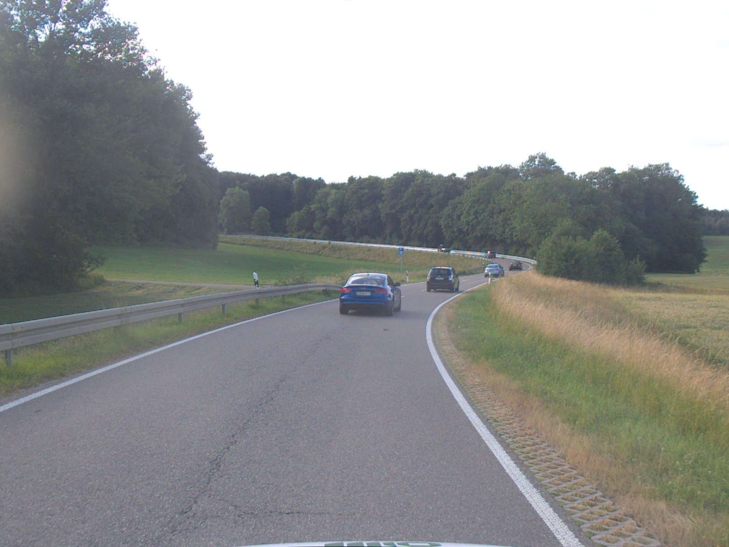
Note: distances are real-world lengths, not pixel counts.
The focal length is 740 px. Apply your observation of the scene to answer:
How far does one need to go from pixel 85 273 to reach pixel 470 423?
4056cm

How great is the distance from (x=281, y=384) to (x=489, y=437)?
366cm

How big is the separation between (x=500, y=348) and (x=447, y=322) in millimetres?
8215

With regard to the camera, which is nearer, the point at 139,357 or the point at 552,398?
the point at 552,398

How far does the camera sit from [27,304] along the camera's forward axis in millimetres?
39861

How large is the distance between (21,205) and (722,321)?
40.8 metres

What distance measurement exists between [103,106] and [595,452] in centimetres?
4229

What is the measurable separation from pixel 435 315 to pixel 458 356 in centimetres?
1161

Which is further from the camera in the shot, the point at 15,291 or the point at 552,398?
the point at 15,291

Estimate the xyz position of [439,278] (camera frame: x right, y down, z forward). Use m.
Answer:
(4.84, 0.28, 47.66)

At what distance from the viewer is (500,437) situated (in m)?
6.99

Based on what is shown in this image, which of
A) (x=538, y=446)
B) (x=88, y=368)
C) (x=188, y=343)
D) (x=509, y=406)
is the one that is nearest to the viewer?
(x=538, y=446)

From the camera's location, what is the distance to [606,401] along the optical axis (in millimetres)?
8829

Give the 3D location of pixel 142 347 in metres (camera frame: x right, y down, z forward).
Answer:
(-3.94, 1.26, 12.97)

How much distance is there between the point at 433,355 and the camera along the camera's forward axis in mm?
13862

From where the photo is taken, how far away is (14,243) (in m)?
42.3

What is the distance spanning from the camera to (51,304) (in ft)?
133

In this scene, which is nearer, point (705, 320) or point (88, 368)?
point (88, 368)

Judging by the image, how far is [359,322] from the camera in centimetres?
2113

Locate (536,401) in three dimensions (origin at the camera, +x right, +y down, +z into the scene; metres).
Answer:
(2.06, 1.46, 8.87)

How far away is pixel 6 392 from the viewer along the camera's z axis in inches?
325

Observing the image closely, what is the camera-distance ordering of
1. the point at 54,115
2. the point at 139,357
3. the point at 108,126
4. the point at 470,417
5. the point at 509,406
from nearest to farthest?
the point at 470,417
the point at 509,406
the point at 139,357
the point at 54,115
the point at 108,126

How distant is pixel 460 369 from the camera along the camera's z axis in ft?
39.3
